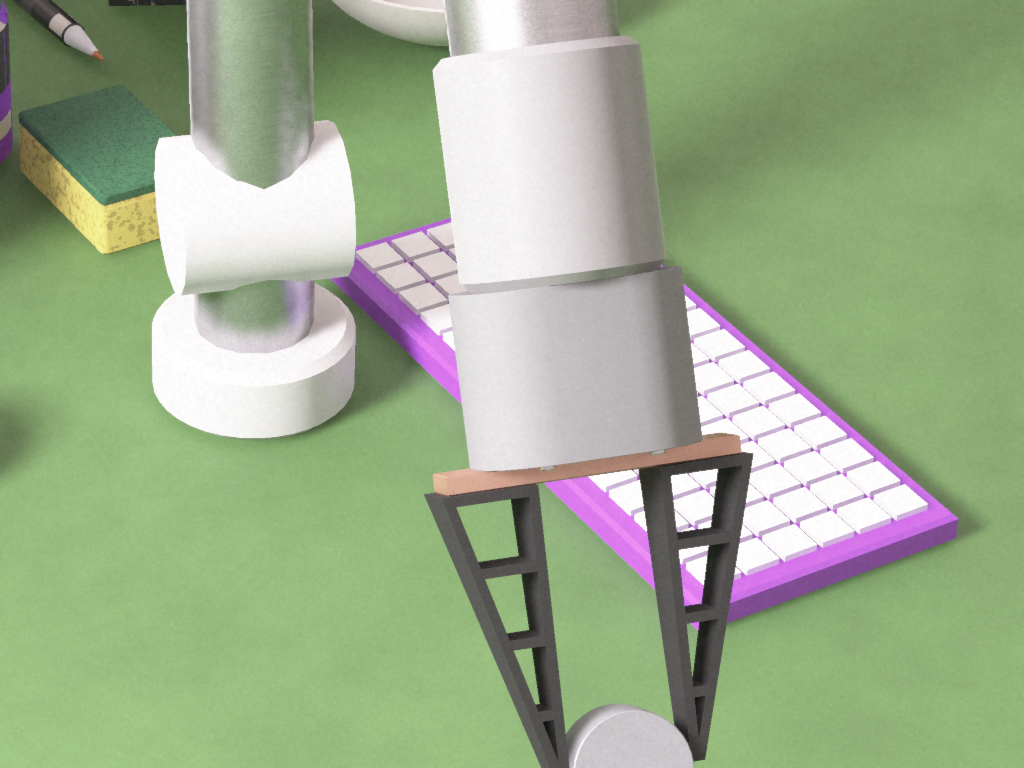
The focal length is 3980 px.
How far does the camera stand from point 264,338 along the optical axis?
5.563 ft

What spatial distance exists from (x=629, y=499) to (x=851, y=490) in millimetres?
94

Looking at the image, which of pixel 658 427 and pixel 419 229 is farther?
pixel 419 229

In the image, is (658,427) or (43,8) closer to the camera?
(658,427)

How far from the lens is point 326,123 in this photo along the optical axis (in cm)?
168.3

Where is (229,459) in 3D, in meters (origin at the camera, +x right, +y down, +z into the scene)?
(-0.120, 0.032, 1.696)

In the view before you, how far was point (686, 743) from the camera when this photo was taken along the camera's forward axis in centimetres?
120.0

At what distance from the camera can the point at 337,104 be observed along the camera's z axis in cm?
194.1

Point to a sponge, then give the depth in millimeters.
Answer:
(97,164), 1824 millimeters

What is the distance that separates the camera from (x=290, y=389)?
5.552 ft

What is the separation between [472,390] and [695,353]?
56.9cm

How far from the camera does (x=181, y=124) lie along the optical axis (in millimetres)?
1919

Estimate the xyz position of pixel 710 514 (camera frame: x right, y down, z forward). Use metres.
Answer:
(0.082, 0.054, 1.648)

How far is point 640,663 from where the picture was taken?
159.3cm

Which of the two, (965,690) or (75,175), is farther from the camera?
(75,175)

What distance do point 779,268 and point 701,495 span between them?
208 mm

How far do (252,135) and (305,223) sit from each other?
0.147ft

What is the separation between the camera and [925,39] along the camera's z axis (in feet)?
6.614
